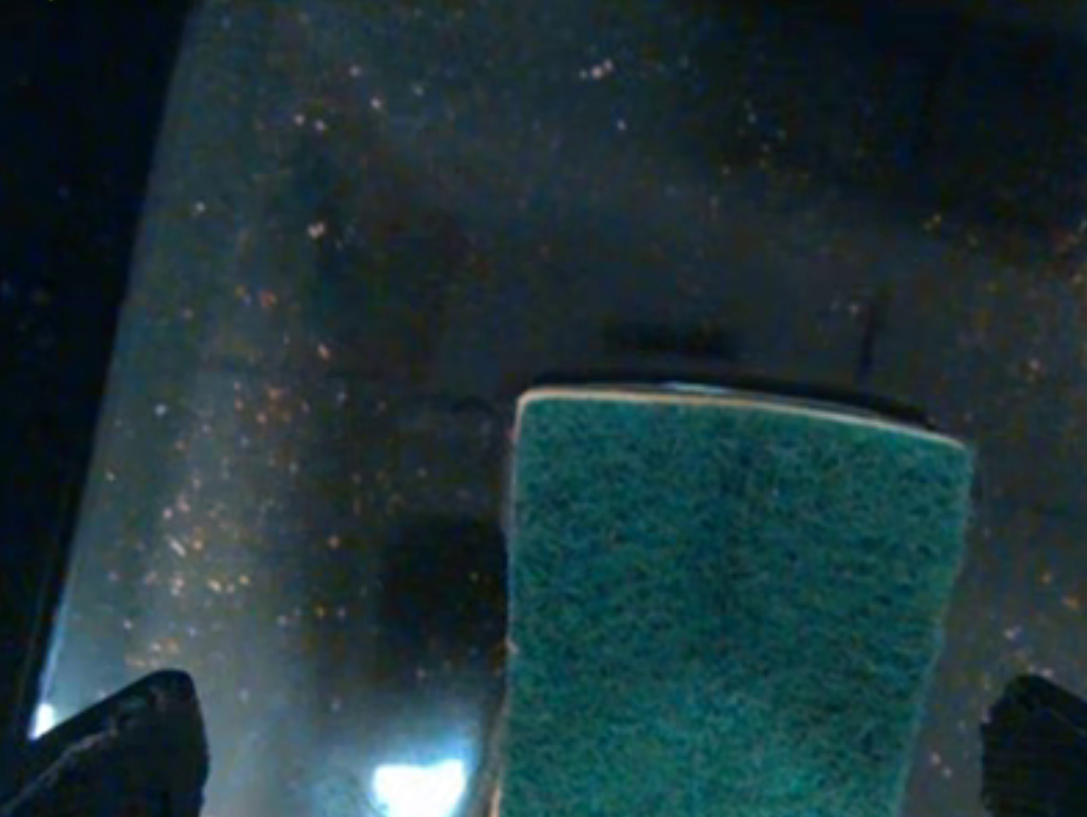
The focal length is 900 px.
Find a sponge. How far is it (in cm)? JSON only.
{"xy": [724, 630], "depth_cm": 10.6}
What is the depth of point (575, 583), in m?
0.11
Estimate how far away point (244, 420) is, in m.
0.14
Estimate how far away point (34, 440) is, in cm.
12.7
